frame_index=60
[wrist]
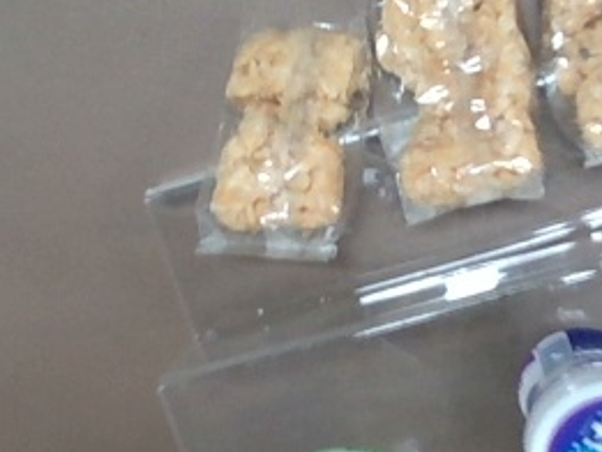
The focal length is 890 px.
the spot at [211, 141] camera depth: 0.466 m.
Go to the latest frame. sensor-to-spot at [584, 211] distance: 0.435 m.
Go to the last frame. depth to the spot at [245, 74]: 0.430 m.
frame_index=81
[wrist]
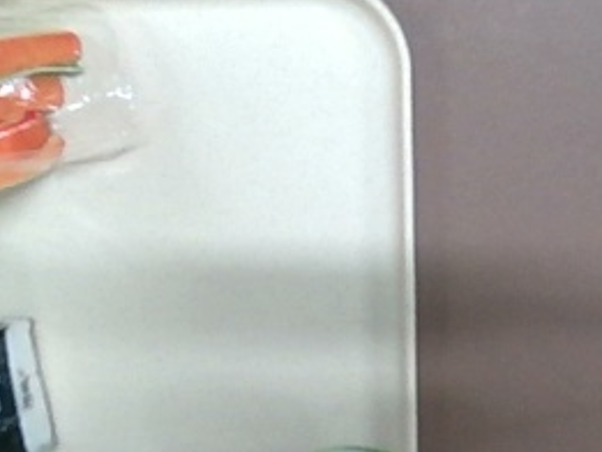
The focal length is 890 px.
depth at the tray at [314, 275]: 0.350 m.
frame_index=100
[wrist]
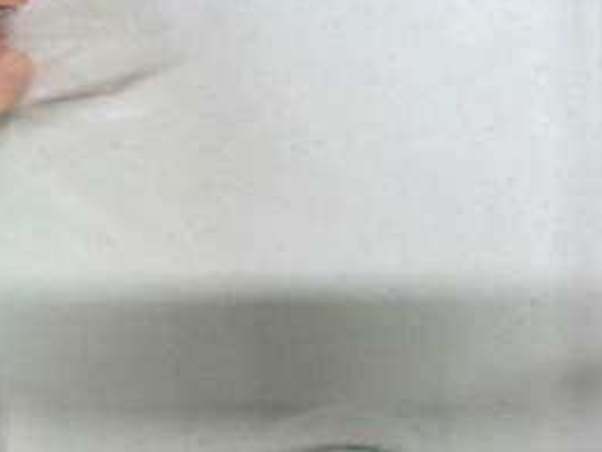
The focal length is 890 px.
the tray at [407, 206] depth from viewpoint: 0.197 m.
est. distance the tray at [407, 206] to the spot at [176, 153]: 0.052 m.
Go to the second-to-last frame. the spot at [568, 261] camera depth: 0.337 m.
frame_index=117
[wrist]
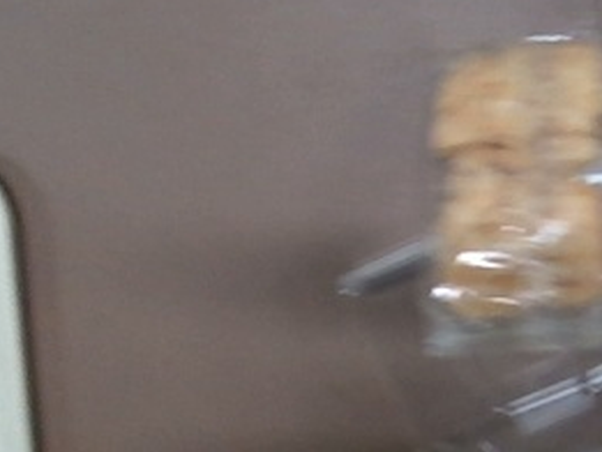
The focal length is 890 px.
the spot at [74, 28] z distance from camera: 0.387 m.
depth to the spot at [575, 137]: 0.305 m.
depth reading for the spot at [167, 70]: 0.380 m.
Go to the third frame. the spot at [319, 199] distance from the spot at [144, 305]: 0.047 m.
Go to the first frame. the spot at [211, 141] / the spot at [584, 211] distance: 0.191 m.
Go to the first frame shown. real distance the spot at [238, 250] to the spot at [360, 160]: 0.073 m.
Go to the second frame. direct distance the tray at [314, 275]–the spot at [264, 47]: 0.087 m.
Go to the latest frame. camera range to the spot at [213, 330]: 0.389 m.
